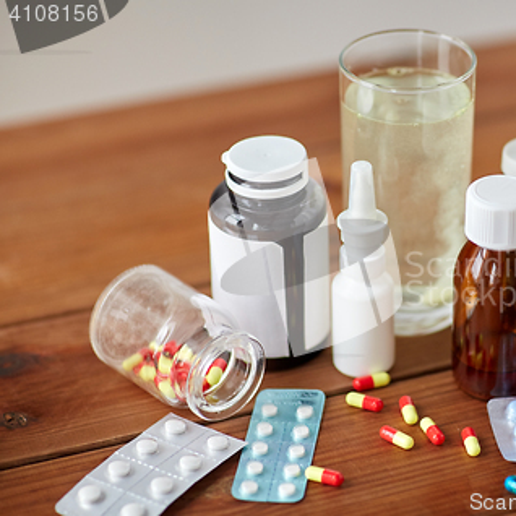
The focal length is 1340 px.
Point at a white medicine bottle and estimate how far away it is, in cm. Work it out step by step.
Pixel: (273, 247)
Edge pixels: (258, 137), (286, 365)
Span in the image = √((286 - 258)² + (365 - 137)²) = 230 px
True span ≈ 10.2 cm
Depth = focal length × true span / span in the image = 1340 × 10.2 / 230 = 59.4 cm
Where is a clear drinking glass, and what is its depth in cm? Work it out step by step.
Pixel: (414, 156)
Edge pixels: (401, 33), (430, 331)
Span in the image = √((430 - 401)² + (331 - 33)²) = 299 px
True span ≈ 13.9 cm
Depth = focal length × true span / span in the image = 1340 × 13.9 / 299 = 62.3 cm
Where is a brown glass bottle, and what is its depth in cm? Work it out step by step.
Pixel: (498, 292)
Edge pixels: (494, 396), (502, 176)
Span in the image = √((502 - 494)² + (396 - 176)²) = 220 px
True span ≈ 9.8 cm
Depth = focal length × true span / span in the image = 1340 × 9.8 / 220 = 59.7 cm
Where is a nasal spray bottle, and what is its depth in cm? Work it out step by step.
Pixel: (362, 284)
Edge pixels: (362, 161), (362, 375)
Span in the image = 375 - 161 = 214 px
True span ≈ 9.6 cm
Depth = focal length × true span / span in the image = 1340 × 9.6 / 214 = 60.1 cm
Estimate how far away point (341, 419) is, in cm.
59.8
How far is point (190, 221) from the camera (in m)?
0.725
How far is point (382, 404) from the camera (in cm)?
60.4
